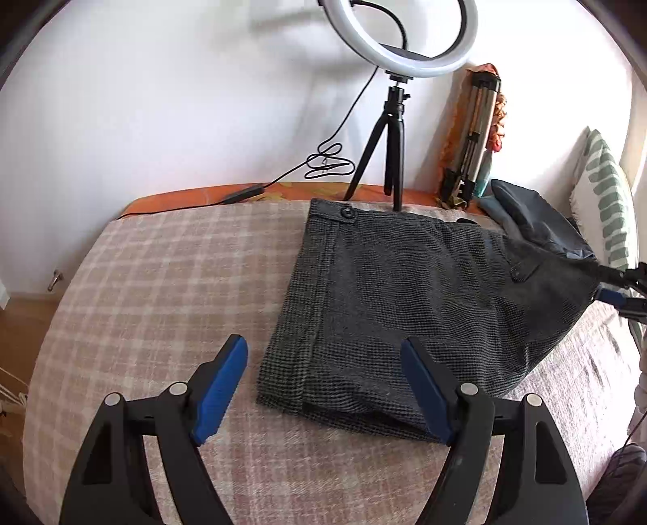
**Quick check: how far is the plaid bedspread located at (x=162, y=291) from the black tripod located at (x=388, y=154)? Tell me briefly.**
Close to 37.7cm.

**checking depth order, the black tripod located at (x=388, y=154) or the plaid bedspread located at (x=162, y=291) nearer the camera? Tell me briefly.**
The plaid bedspread is the nearer one.

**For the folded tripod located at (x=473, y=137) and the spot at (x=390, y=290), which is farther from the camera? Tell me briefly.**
The folded tripod located at (x=473, y=137), by depth.

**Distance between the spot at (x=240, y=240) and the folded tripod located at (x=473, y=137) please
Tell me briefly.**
Best guess: 43.9cm.

